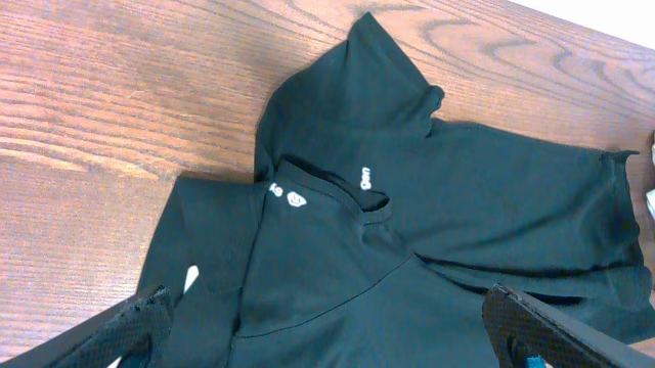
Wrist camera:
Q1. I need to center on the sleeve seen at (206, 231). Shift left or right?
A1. left

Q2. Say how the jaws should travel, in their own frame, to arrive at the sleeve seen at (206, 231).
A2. left by 11.4cm; down by 10.1cm; forward by 18.4cm

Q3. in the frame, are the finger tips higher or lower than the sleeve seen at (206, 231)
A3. lower

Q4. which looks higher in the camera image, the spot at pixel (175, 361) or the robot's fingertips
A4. the robot's fingertips

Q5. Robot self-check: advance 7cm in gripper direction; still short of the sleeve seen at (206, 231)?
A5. yes

